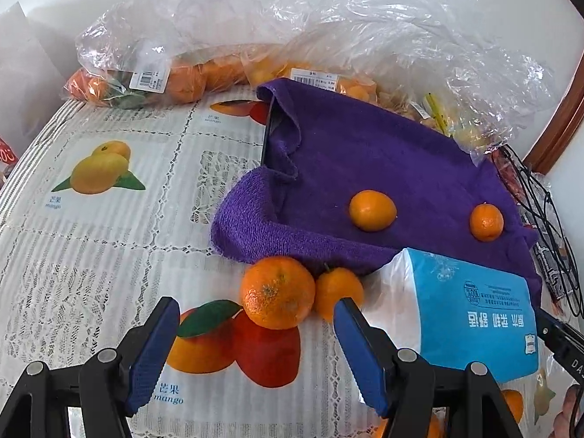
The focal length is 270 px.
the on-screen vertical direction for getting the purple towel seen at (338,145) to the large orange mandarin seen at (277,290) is down
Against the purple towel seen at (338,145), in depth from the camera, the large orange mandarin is closer.
